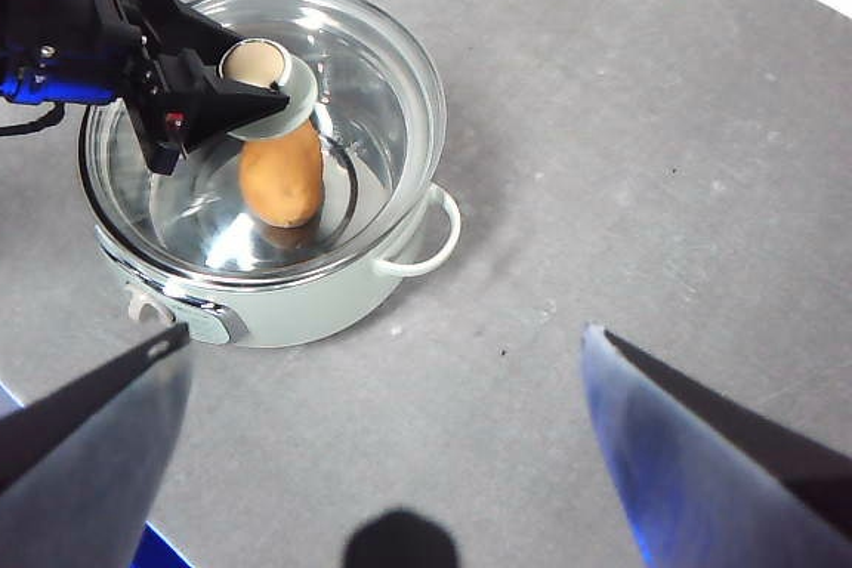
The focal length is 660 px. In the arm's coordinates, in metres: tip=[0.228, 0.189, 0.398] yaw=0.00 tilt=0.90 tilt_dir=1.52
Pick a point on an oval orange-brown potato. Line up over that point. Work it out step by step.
Oval orange-brown potato: at (286, 175)
Where the gripper would land: (342, 527)
Error right in the picture ≈ -0.052 m
Error up in the picture ≈ 0.216 m
Picture right, in the arm's axes = (cos(yaw), sin(yaw)) = (cos(0.00), sin(0.00)) = (1.000, 0.000)
Picture up, in the arm's axes = (-sin(yaw), cos(yaw)) = (0.000, 1.000)
Move = error right × picture right + error up × picture up = -0.052 × (1.000, 0.000) + 0.216 × (0.000, 1.000) = (-0.052, 0.216) m
New position = tip + move = (0.228, 0.189) + (-0.052, 0.216) = (0.176, 0.405) m
Distance to move = √((-0.052)² + 0.216²) = 0.222 m
Lined up before moving (within 0.02 m)? 0.222 ≥ 0.02, so no
